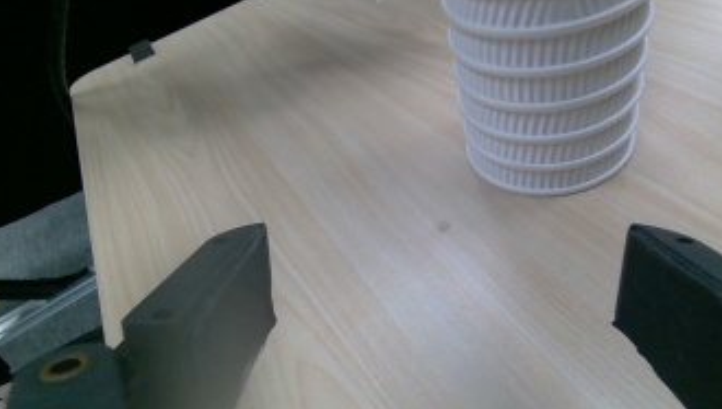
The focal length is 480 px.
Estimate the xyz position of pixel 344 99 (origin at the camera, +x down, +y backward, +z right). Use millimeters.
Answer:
(-67, -310, -10)

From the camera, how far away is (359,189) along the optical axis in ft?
0.794

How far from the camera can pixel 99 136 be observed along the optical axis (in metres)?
0.372

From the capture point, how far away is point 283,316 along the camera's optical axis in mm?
199

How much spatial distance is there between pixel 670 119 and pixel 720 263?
17.5 centimetres

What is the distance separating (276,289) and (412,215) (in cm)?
6.9

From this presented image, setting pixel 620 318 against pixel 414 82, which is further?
pixel 414 82

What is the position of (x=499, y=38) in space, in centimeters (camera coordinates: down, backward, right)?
(-5.8, -16.3, 4.8)

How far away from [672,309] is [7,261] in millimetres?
1722

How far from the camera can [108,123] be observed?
1.263 feet

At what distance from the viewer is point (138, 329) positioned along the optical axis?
0.067 m

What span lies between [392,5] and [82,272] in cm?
121.2

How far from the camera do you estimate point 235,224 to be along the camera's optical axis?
0.822ft

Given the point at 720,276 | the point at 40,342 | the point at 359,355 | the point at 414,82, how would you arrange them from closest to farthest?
the point at 720,276, the point at 359,355, the point at 414,82, the point at 40,342

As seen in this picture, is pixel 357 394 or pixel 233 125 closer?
pixel 357 394

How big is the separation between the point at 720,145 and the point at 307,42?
297 mm

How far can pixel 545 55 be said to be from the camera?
16.2cm

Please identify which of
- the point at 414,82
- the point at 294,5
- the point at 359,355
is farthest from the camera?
the point at 294,5

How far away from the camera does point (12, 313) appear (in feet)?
4.120

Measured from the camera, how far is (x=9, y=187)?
1327mm

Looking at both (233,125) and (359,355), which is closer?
(359,355)

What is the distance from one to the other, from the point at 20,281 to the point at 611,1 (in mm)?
1462

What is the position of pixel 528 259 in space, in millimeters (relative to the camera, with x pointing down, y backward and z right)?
(22, -182, 66)
